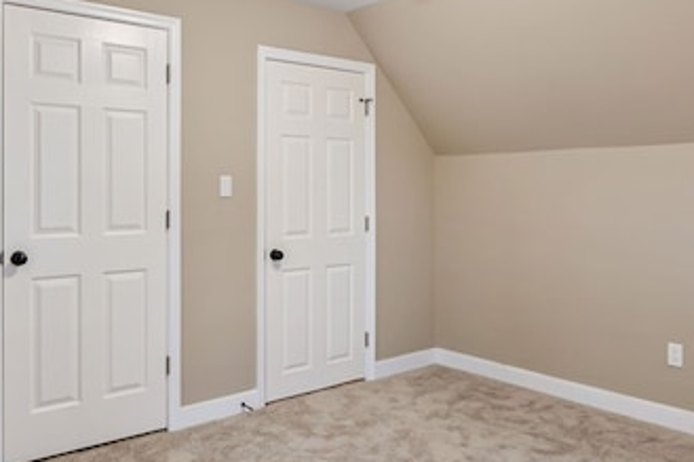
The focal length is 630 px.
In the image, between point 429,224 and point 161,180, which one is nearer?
point 161,180

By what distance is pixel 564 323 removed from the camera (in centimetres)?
394

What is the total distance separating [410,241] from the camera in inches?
178

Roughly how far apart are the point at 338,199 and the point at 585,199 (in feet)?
4.92

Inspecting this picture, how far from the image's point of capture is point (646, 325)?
11.7 ft

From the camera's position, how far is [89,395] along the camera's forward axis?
304 centimetres

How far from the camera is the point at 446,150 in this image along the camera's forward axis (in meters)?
4.54

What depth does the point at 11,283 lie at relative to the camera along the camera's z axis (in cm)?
281

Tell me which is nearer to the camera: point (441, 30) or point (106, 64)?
point (106, 64)

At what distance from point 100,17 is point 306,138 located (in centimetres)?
136

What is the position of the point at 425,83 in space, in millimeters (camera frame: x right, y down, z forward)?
(504, -963, 4128)

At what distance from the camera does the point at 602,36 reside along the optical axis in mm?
3184

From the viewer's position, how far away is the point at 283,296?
3811mm

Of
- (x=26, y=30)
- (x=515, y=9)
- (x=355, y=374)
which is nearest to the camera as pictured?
(x=26, y=30)

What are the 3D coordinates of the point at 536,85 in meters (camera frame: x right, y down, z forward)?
(1.08, -0.83, 3.64)

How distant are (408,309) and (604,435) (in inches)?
61.9

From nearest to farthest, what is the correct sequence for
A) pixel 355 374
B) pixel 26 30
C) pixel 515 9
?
pixel 26 30
pixel 515 9
pixel 355 374

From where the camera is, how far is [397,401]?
3.82m

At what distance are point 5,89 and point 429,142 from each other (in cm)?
280

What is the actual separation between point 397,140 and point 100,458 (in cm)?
269

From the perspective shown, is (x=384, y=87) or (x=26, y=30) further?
(x=384, y=87)

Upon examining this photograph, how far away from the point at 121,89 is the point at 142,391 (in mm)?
1529

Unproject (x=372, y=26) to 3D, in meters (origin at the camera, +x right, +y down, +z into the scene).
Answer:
(0.16, -1.29, 3.99)
